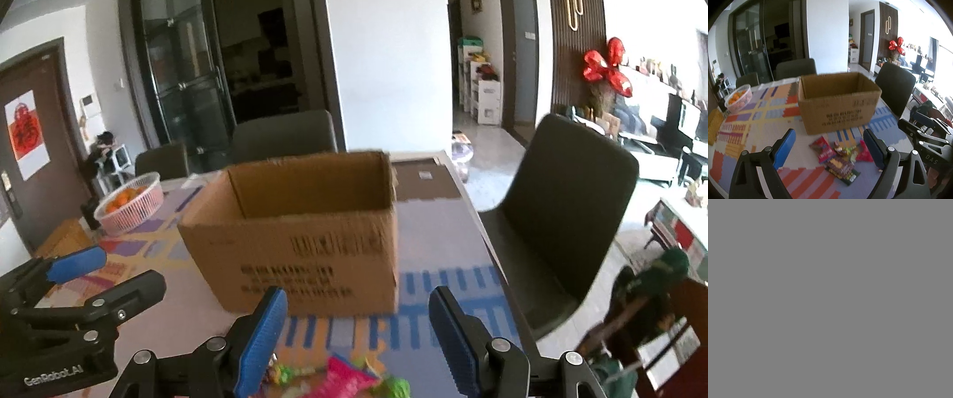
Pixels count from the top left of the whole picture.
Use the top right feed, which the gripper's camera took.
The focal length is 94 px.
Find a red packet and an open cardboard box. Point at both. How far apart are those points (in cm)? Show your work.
Red packet: at (824, 149), depth ~ 24.9 cm
Open cardboard box: at (839, 105), depth ~ 23.6 cm
Gap across the image ~ 13.3 cm
Depth gap = 24.9 - 23.6 = 1.3 cm
Straight-line distance = sqrt(gap across the image**2 + depth gap**2) = sqrt(13.3**2 + 1.3**2) = 13.4 cm
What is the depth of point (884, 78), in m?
0.72
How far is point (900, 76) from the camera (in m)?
0.58
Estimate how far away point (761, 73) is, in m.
1.36
